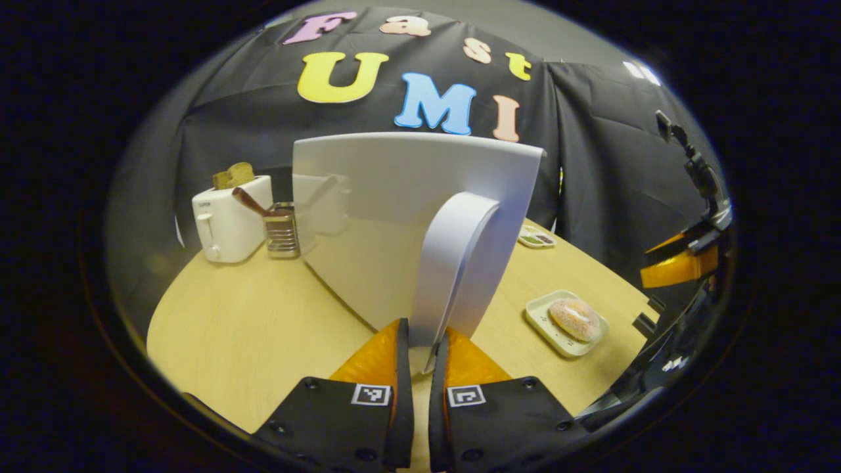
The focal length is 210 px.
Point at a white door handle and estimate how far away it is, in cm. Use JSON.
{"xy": [453, 263], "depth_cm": 8.9}
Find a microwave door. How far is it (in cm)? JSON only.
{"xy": [395, 198], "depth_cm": 14.1}
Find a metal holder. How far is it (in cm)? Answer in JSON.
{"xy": [283, 229], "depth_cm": 35.5}
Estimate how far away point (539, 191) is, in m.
1.03
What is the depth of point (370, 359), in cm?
9.0
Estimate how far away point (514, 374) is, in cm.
20.8
